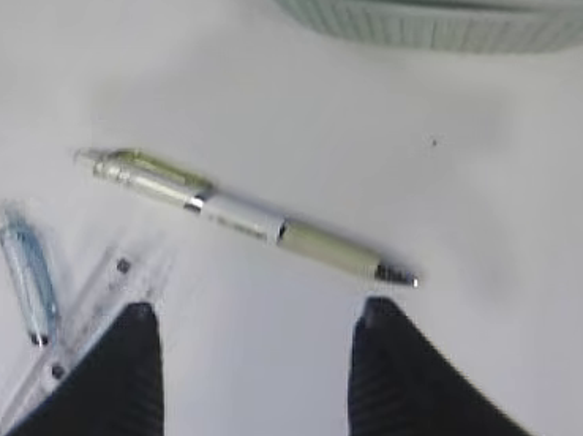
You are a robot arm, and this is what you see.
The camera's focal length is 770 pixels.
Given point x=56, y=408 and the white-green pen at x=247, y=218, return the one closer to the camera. Point x=56, y=408
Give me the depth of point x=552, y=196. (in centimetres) 29.8 cm
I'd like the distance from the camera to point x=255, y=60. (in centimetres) 32.1 cm
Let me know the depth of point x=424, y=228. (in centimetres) 30.3 cm
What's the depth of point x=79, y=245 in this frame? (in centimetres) 32.1 cm
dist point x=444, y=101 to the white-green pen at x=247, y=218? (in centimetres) 9.1 cm
